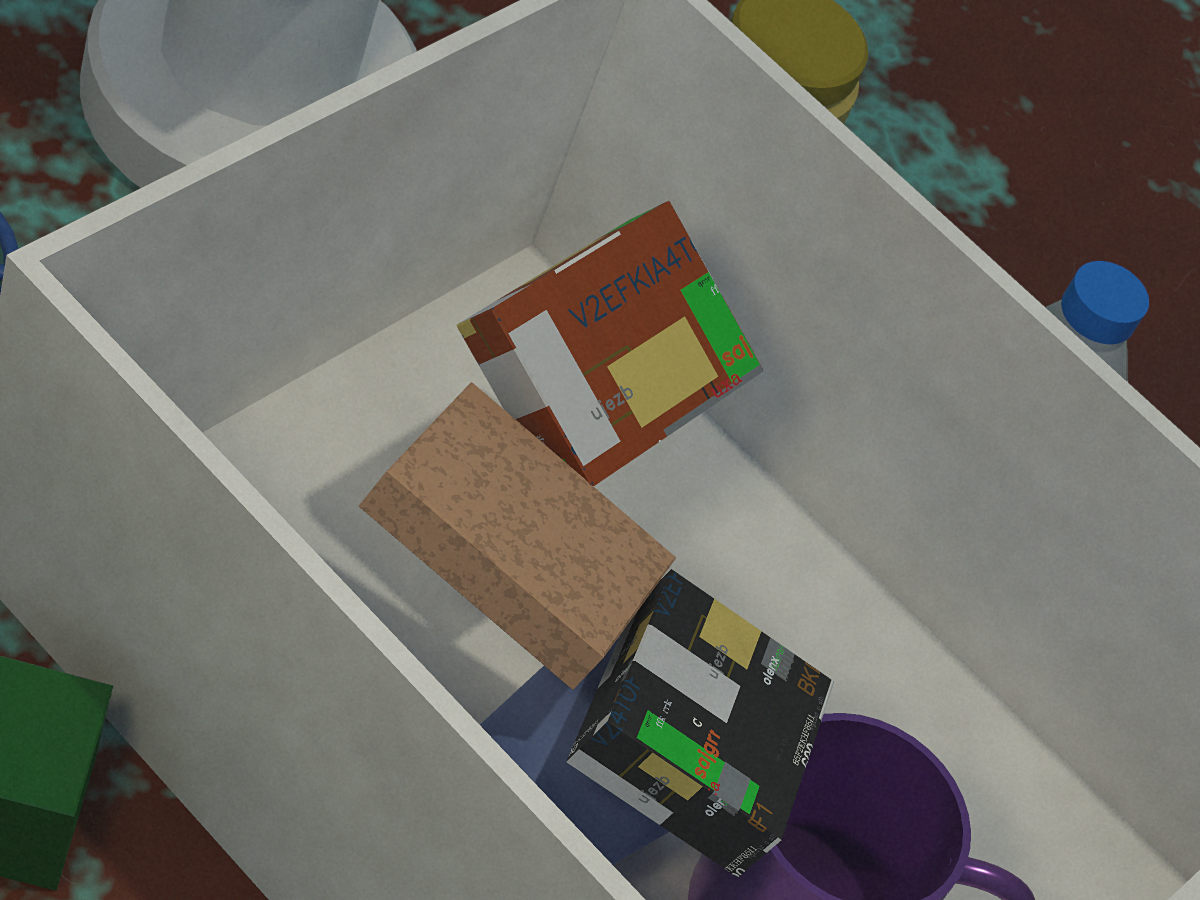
depth diff the surface at (1040, 297) - the box at (613, 345): 27.4 cm
the surface at (697, 230) / the box at (613, 345) distance: 14.2 cm
viewer distance to the surface at (337, 62): 112.8 cm
point-to-point distance the surface at (1040, 297)–the surface at (337, 62): 34.1 cm
the surface at (676, 402) distance from lens: 98.8 cm
